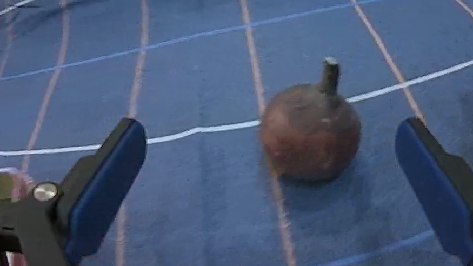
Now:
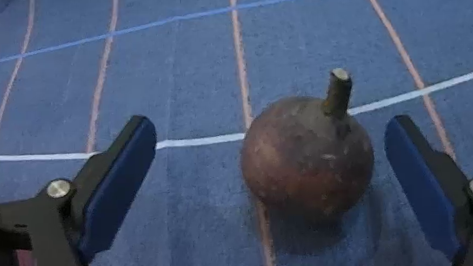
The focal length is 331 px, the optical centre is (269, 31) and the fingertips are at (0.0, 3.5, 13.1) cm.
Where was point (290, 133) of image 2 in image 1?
[294, 105]
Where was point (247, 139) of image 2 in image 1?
[262, 123]
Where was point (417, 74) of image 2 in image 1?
[399, 72]
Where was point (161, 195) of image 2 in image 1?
[194, 169]
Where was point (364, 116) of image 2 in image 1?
[354, 104]
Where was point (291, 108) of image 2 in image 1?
[294, 91]
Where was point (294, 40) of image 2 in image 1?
[298, 49]
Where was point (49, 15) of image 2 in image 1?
[81, 33]
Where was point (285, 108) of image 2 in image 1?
[290, 92]
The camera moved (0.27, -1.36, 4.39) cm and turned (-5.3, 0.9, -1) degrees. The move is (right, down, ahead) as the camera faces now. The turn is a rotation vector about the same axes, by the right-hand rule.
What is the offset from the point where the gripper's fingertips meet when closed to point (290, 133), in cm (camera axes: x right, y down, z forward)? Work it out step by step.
In image 1: (294, 105)
Lens distortion: small
Without the rotation = (294, 105) rotated by (5.3, -0.9, 1) degrees = (287, 74)
Shift in y = 74 - 133 = -59 px
Pixels from centre = 74 - 31 = 43 px
Depth = (focal length · move down - pixels from centre · move ahead) / shift = (331 · (-1.36) - 43 · 4.39) / (-59) = (-450.16 - 188.77) / (-59) = -638.93 / (-59) = 10.8 cm
Right of the camera = (x - centre x) · depth / focal length = (290 - 269) · 10.8 / 331 = 0.7 cm
Down from the camera = (y - centre y) · depth / focal length = (133 - 31) · 10.8 / 331 = 3.3 cm
From the fingertips = (right, down, depth) - fingertips = (0.7, 3.3, 10.8) - (0.0, 3.5, 13.1) = (0.7, -0.2, -2.3) cm
If I closed now, would that point be between the fingertips? yes
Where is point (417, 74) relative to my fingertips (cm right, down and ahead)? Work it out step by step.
In image 1: (399, 72)
Lens distortion: noticeable, but triangulation still works here
Without the rotation = (399, 72) rotated by (5.3, -0.9, 1) degrees = (392, 43)
Shift in y = 43 - 74 = -31 px
Pixels from centre = 43 - 31 = 12 px
Depth = (focal length · move down - pixels from centre · move ahead) / shift = (331 · (-1.36) - 12 · 4.39) / (-31) = (-450.16 - 52.68) / (-31) = -502.84 / (-31) = 16.2 cm
Right of the camera ≈ 7.9 cm
Down from the camera ≈ 2.3 cm
From the fingertips = (right, down, depth) - fingertips = (7.9, 2.3, 16.2) - (0.0, 3.5, 13.1) = (7.9, -1.2, 3.1) cm
If I closed now, would that point be between the fingertips? no
